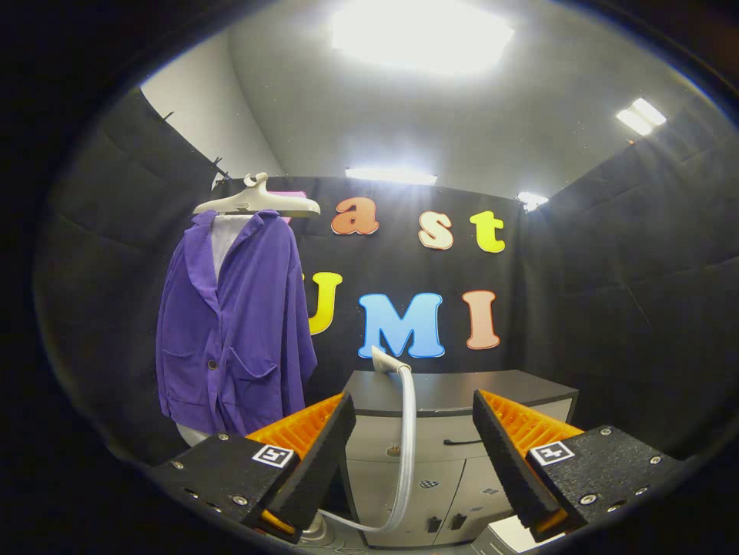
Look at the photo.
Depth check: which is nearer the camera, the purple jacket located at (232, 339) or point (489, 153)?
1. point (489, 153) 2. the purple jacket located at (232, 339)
2. the purple jacket located at (232, 339)
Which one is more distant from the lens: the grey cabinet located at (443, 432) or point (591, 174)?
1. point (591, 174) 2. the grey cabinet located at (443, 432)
1. point (591, 174)
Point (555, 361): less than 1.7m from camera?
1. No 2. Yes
2. Yes
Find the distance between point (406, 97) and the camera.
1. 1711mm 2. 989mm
1. 1711mm
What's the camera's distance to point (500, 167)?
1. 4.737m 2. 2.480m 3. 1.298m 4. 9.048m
2. 2.480m
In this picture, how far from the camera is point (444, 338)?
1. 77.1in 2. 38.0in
2. 38.0in
